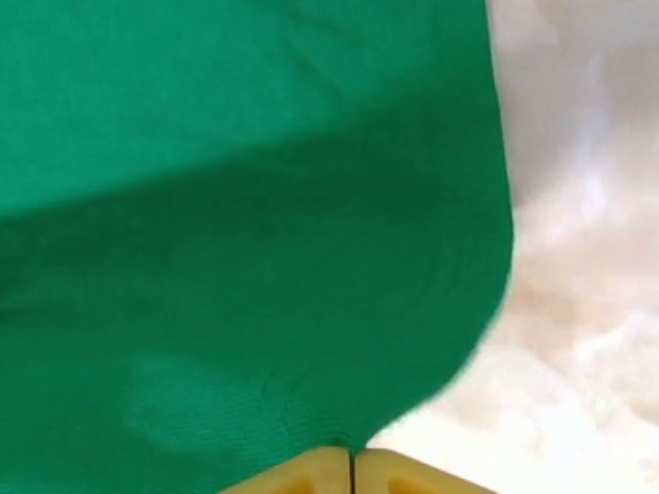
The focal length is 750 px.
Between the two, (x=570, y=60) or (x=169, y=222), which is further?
(x=169, y=222)

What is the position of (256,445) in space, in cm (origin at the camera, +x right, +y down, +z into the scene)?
(-2.1, 5.6, 21.8)

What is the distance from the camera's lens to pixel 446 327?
0.213 meters

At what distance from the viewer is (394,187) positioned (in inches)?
8.42

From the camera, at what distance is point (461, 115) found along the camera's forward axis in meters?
0.209

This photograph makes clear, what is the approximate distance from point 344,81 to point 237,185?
4.4 cm

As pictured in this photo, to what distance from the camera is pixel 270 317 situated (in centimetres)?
22.1

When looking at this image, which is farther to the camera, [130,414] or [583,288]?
[130,414]

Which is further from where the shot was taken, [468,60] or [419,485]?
[468,60]

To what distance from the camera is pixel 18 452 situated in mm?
234

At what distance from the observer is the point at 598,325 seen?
20.4 cm

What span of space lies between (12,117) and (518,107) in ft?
0.505

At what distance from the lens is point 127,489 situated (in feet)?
0.744

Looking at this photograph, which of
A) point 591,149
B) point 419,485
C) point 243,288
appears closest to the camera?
point 419,485

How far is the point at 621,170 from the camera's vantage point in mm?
201

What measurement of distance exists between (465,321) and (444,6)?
0.089 meters

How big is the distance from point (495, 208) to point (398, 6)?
64 millimetres

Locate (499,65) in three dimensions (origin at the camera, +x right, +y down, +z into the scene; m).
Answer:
(0.048, -0.051, 0.207)

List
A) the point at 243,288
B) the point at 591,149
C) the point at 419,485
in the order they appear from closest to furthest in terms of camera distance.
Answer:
the point at 419,485 → the point at 591,149 → the point at 243,288

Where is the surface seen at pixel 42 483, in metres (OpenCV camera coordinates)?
(-0.087, 0.072, 0.232)

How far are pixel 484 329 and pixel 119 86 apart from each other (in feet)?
0.426

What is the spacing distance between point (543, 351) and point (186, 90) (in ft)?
0.419

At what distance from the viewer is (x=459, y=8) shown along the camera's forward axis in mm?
208
